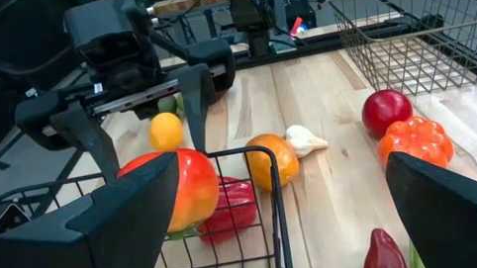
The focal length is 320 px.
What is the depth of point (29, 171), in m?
2.105
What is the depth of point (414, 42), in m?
0.726
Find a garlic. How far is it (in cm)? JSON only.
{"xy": [305, 142], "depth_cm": 44.4}
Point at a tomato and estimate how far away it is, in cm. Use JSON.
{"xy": [386, 106], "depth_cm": 44.0}
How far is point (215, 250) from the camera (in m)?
0.348
